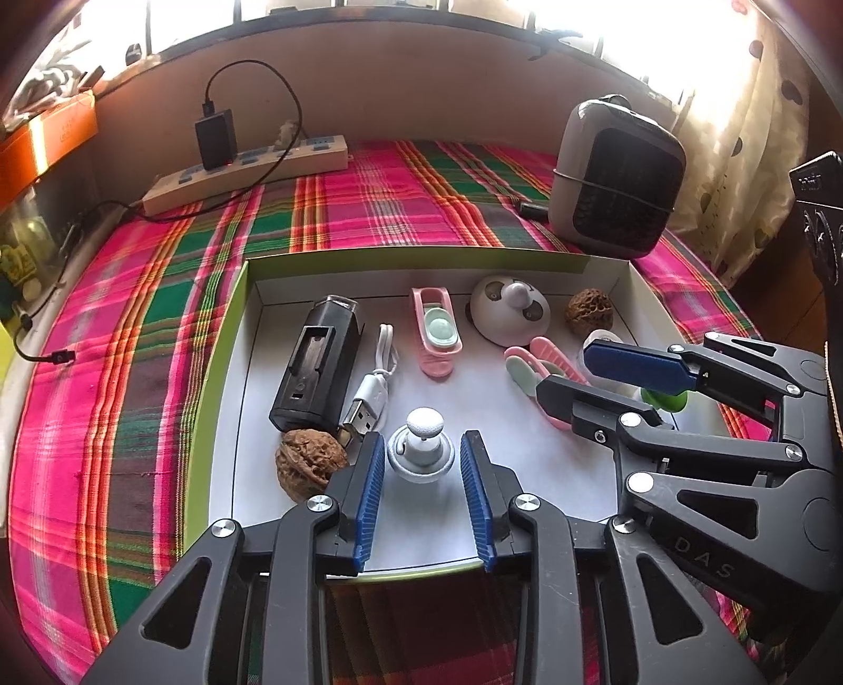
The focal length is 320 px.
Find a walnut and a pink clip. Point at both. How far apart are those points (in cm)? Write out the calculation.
Walnut: pixel (309, 455), depth ≈ 10.4 cm
Pink clip: pixel (434, 358), depth ≈ 15.3 cm
Offset across the image ≈ 5.6 cm
Depth offset = 15.3 - 10.4 = 4.9 cm
Total distance = √(offset across the image² + depth offset²) = √(5.6² + 4.9²) = 7.4 cm
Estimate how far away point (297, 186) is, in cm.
27.9
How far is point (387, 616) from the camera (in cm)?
9.2
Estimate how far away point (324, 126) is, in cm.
35.0
